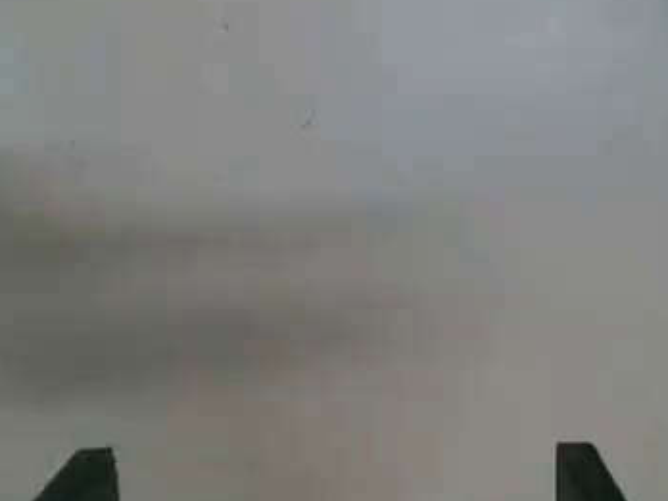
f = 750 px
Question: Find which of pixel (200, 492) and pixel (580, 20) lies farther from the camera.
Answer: Of the two, pixel (200, 492) and pixel (580, 20), the farther is pixel (200, 492).

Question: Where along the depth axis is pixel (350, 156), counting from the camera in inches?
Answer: In this image, the depth of pixel (350, 156) is roughly 23.3 in.

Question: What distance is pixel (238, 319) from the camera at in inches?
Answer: Pixel (238, 319) appears at a camera distance of 24.6 in.

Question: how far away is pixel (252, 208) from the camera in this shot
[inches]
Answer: In this image, the depth of pixel (252, 208) is roughly 23.9 in.

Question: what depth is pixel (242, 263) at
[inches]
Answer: Pixel (242, 263) has a depth from the camera of 24.2 in.

